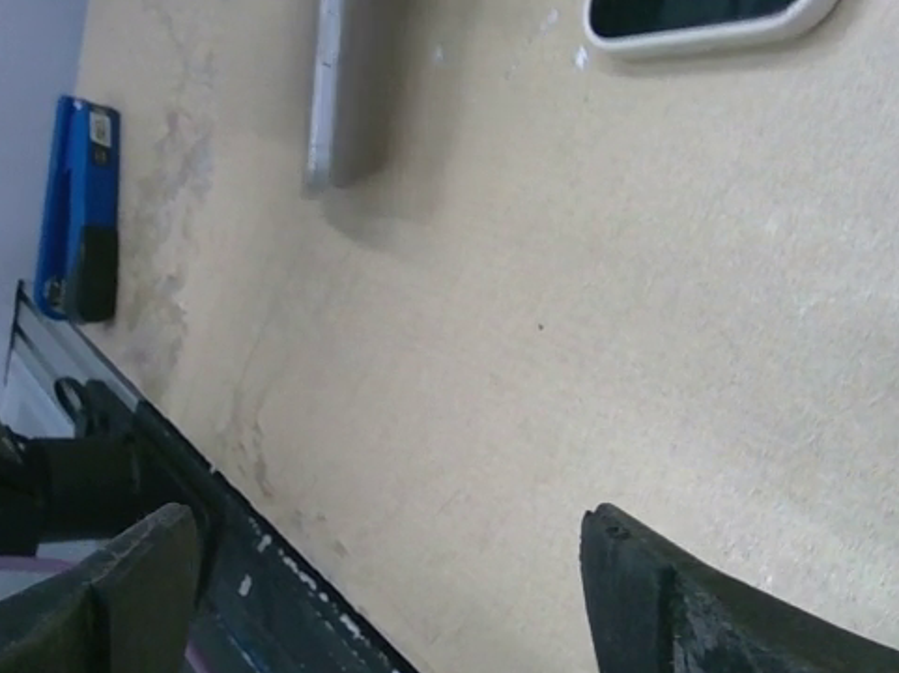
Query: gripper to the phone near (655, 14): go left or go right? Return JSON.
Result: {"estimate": "right"}
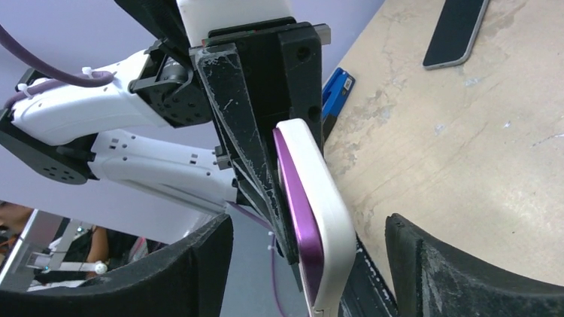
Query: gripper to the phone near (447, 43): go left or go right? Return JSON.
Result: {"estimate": "right"}
